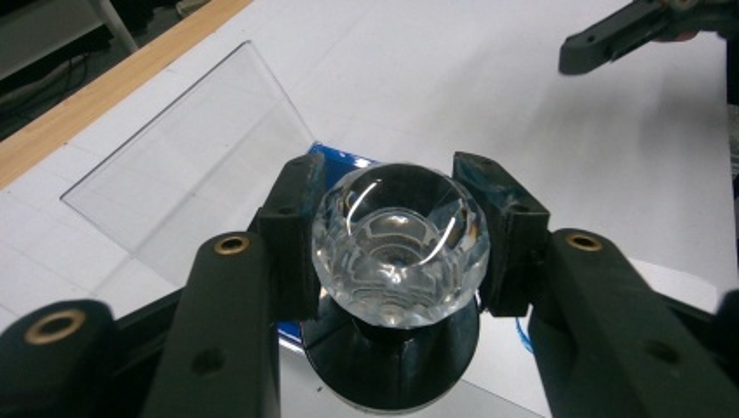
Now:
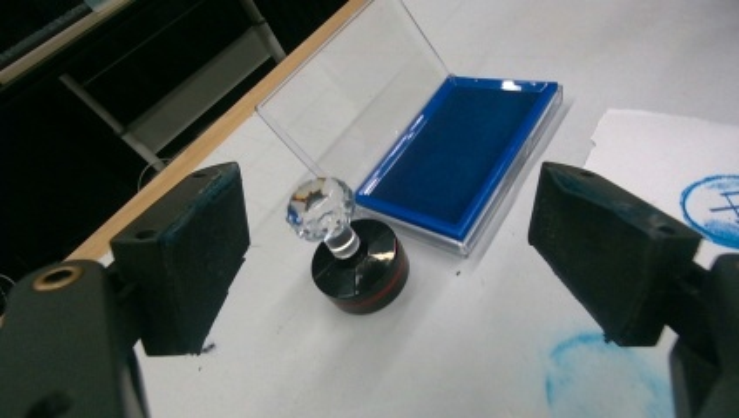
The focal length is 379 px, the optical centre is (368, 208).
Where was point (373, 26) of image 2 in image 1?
[231, 88]
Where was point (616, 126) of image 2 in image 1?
hidden
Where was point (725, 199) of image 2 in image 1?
hidden
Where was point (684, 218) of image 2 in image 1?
[516, 329]
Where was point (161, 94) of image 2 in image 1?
out of view
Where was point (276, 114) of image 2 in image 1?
[94, 202]
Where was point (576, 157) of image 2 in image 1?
hidden
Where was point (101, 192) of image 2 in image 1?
out of view
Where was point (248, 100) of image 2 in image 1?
[63, 112]
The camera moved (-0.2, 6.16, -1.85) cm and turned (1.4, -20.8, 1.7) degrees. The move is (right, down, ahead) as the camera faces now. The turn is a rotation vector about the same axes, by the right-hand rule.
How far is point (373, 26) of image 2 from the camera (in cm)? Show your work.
Same point in image 1: (231, 88)
Lens distortion: small
Corrected for the turn = (231, 88) rotated by (-1.4, 20.8, -1.7) degrees = (371, 107)
Parallax in y = 107 - 26 = 81 px
Pixels from centre = 107 - 208 = -101 px
Depth = (focal length × move down - pixels from centre × move ahead) / parallax = (379 × 6.16 - (-101) × (-1.85)) / 81 = (2334.64 - 186.85) / 81 = 2147.79 / 81 = 26.5 cm
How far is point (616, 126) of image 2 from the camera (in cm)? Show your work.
Same point in image 1: hidden, so can't triangulate
Depth ≈ 22.7 cm
